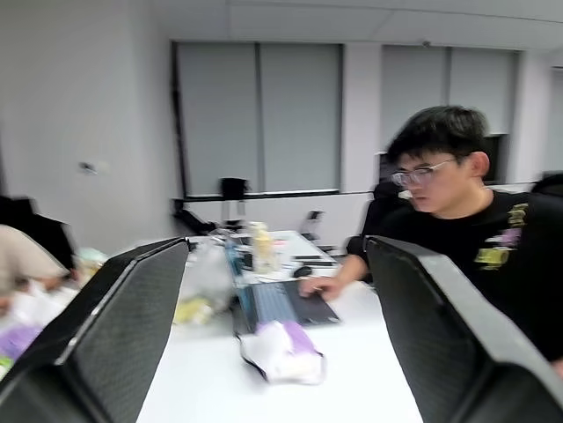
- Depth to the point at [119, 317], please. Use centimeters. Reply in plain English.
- The scene depth at the point at [119, 317] is 6.2 cm.
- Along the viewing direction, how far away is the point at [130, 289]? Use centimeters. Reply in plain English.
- The camera is separated from the point at [130, 289] by 6.5 cm.
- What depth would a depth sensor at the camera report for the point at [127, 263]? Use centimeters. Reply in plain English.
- The camera sees the point at [127, 263] at a depth of 6.9 cm.
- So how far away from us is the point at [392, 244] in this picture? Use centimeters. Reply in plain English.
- The point at [392, 244] is at a depth of 8.2 cm.
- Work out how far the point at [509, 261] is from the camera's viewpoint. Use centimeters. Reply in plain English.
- The range from the camera to the point at [509, 261] is 62.3 cm.
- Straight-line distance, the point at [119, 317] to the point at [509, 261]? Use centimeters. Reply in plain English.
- The direct distance between the point at [119, 317] and the point at [509, 261] works out to 80.5 cm.
